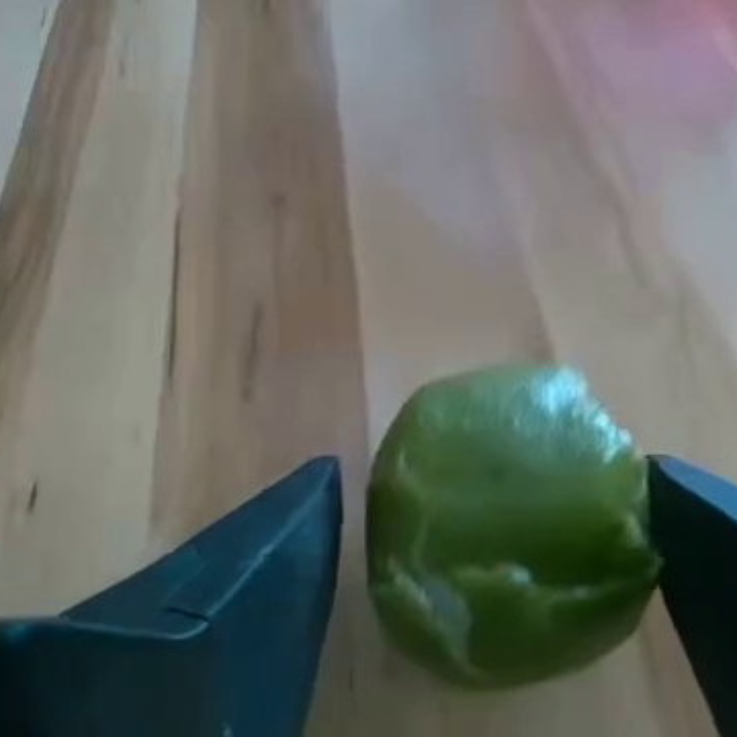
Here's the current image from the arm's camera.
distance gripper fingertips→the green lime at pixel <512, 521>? 0.8 in
